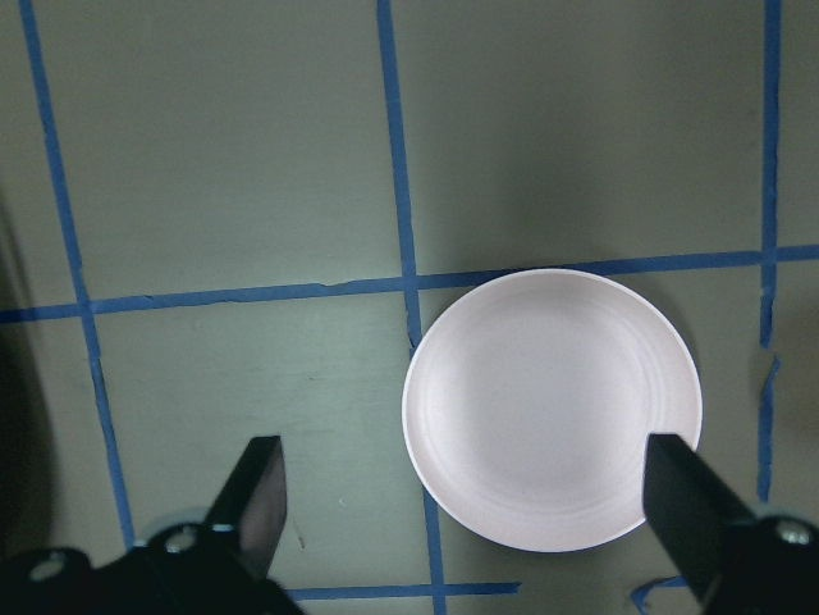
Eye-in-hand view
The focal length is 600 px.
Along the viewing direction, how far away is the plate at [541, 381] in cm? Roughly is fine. 42 cm
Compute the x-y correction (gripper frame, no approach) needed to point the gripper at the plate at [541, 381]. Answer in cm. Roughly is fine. Right by 7 cm and down by 7 cm
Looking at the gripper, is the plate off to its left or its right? Right
